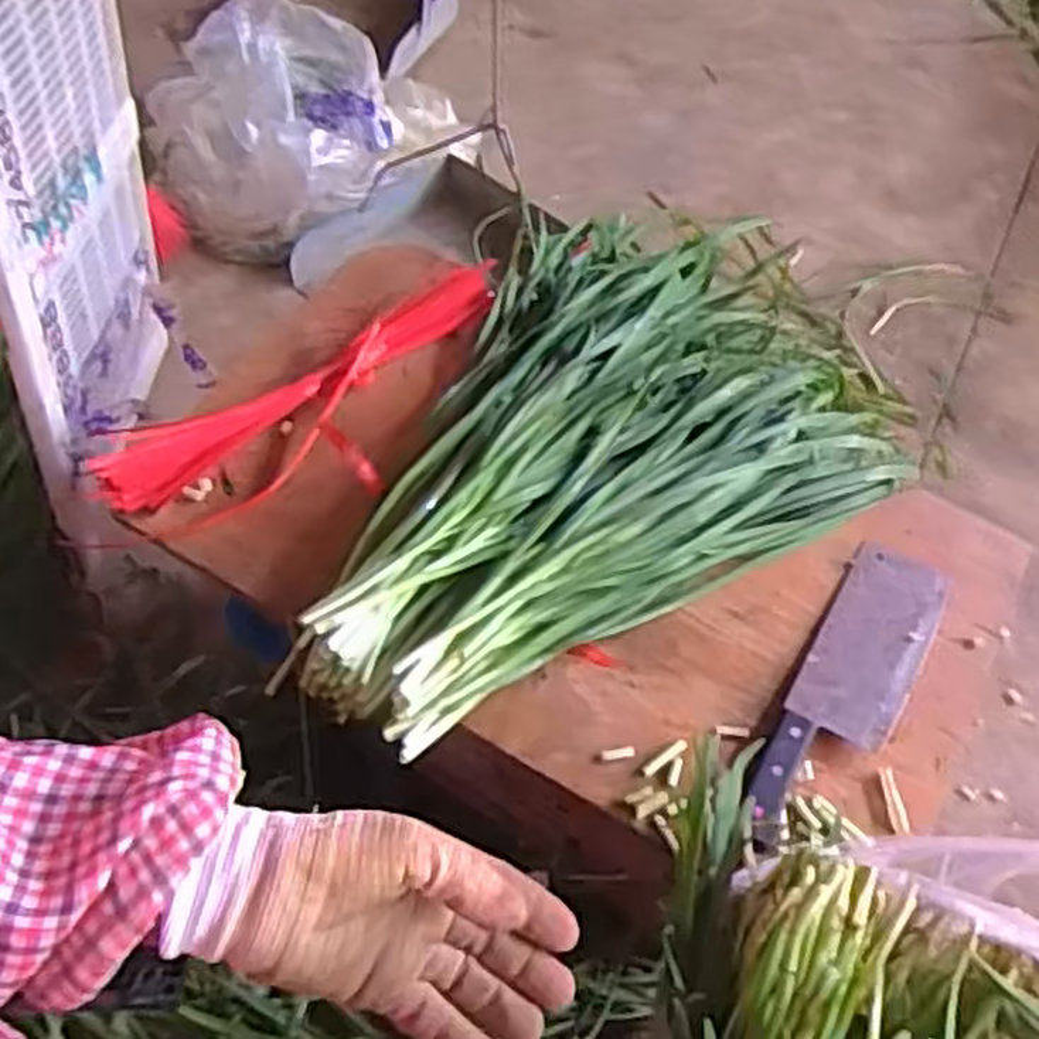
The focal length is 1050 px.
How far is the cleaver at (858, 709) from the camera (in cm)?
72.3
